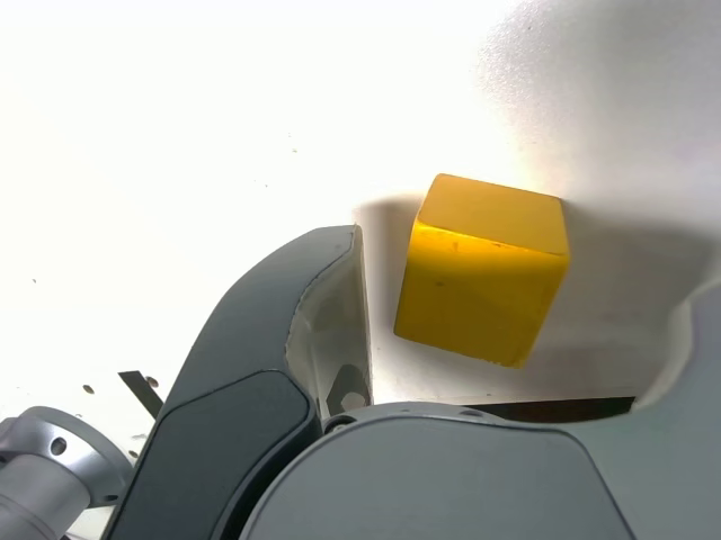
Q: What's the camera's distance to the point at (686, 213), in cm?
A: Relative to the camera, the point at (686, 213) sits at a depth of 13.1 centimeters.
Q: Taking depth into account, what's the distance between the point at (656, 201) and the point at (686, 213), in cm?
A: Taking depth into account, the point at (656, 201) and the point at (686, 213) are 0.9 centimeters apart.
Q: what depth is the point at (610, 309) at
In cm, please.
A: Measured from the camera, the point at (610, 309) is 15.5 centimeters away.
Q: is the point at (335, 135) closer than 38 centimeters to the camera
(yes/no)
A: yes
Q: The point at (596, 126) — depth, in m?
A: From the lens, the point at (596, 126) is about 0.126 meters away.
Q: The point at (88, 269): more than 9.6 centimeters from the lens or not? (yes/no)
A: yes
